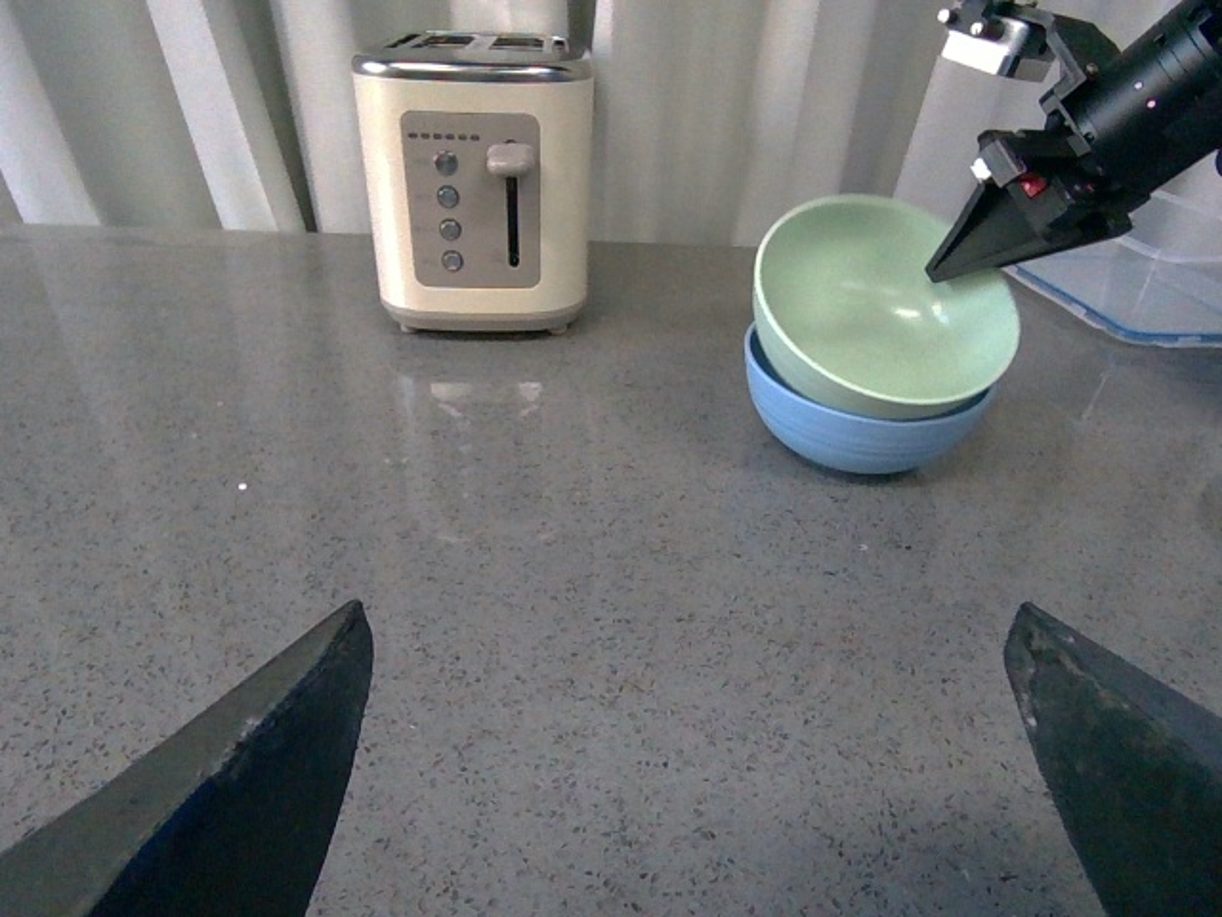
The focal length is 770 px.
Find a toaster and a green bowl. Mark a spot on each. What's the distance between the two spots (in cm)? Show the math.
Toaster: pixel (478, 119), depth ≈ 46.1 cm
Green bowl: pixel (871, 339), depth ≈ 44.9 cm
Offset across the image ≈ 27.1 cm
Depth offset = 46.1 - 44.9 = 1.2 cm
Total distance = √(offset across the image² + depth offset²) = √(27.1² + 1.2²) = 27.1 cm
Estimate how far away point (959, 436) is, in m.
0.394
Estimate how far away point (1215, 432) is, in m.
0.490
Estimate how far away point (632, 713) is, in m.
0.282
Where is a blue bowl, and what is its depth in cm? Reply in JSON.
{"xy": [854, 444], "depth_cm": 38.7}
